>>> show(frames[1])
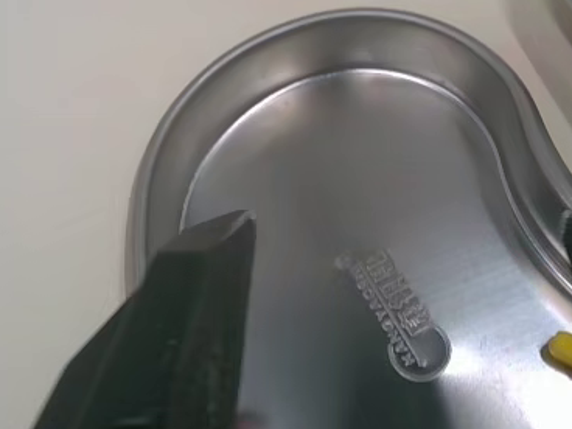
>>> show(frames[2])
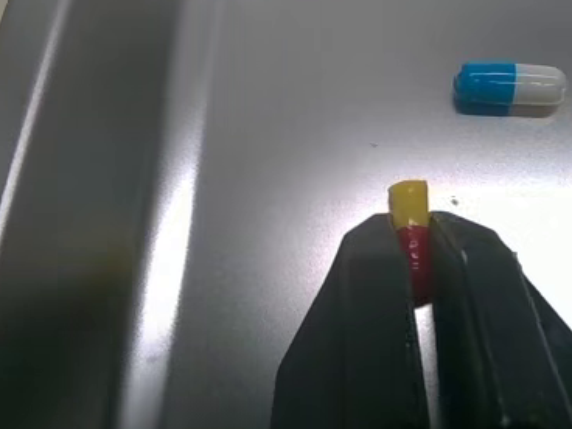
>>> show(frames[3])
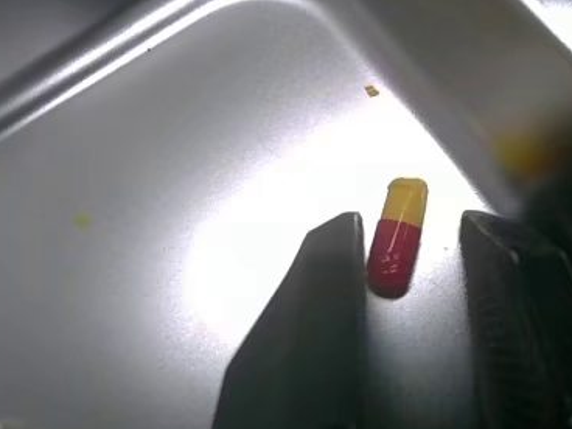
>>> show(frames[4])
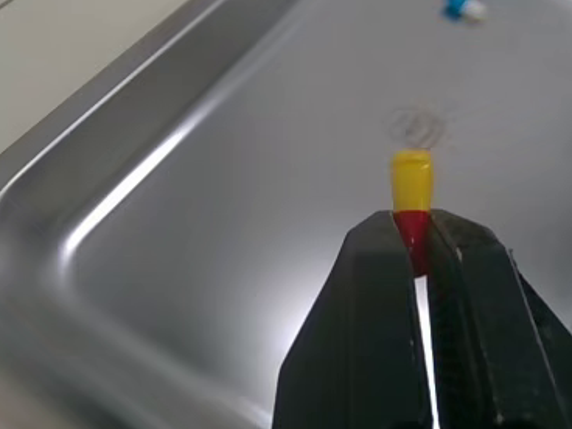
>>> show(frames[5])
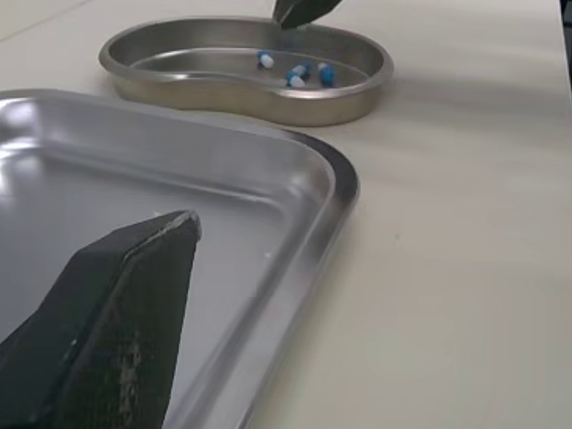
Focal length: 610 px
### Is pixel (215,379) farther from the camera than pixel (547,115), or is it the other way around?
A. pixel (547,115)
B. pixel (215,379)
A

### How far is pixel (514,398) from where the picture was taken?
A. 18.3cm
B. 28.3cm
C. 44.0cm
A

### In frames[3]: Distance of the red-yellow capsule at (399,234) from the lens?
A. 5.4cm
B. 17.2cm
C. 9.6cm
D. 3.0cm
C

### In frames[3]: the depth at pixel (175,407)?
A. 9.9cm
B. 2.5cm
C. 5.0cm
A

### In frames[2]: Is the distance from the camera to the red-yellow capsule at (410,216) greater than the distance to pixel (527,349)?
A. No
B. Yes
B

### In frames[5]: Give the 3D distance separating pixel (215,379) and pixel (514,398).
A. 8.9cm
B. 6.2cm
A

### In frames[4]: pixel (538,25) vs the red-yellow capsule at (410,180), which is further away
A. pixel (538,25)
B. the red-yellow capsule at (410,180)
A

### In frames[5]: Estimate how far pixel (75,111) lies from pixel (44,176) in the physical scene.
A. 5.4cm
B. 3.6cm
B

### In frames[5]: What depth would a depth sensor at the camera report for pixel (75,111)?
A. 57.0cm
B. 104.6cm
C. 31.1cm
C

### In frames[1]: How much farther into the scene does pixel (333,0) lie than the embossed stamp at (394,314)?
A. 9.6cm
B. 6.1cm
B

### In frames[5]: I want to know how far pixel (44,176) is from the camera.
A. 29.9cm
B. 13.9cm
A

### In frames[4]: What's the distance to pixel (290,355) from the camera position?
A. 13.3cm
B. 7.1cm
B

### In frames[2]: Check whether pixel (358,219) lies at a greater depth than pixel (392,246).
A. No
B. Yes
B

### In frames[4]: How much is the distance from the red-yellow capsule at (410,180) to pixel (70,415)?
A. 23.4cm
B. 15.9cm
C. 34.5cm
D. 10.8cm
D

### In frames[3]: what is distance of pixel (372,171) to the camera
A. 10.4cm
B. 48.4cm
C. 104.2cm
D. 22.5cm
A

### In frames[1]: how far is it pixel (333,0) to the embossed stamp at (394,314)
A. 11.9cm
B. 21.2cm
A

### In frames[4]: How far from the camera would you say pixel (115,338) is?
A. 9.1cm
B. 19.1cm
B

